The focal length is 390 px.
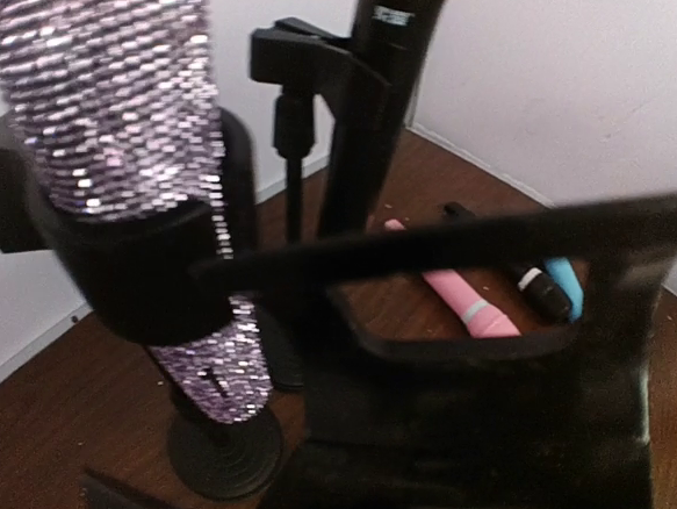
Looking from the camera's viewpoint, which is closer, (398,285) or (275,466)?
(275,466)

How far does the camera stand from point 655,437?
330 mm

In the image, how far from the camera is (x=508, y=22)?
536 mm

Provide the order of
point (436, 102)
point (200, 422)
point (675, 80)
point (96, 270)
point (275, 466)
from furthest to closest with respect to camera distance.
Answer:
point (436, 102)
point (675, 80)
point (275, 466)
point (200, 422)
point (96, 270)

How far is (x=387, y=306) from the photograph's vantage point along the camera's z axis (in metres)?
0.449

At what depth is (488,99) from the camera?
0.647 m

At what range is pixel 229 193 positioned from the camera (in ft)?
0.246

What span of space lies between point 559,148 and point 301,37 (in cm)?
59.7

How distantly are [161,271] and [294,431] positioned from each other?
319mm

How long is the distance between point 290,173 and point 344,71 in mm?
90

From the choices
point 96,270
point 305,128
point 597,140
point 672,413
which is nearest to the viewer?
point 96,270

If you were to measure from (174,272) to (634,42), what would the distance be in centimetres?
66.1

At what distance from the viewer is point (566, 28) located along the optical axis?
47.5 centimetres

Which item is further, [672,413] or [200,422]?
[672,413]

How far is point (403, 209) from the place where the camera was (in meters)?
0.567

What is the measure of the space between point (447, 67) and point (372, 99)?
0.610m

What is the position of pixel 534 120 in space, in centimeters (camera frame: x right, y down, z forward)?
(34.4, -23.9, 60.4)

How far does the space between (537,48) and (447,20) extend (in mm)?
174

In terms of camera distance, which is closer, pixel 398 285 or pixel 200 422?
pixel 200 422

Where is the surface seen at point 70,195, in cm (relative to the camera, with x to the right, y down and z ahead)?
(-4.6, -1.0, 5.6)

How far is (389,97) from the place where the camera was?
0.160m

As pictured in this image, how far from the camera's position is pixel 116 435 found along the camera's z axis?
1.047 feet

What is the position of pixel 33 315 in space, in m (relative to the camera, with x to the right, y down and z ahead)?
(-0.366, 0.071, 0.368)
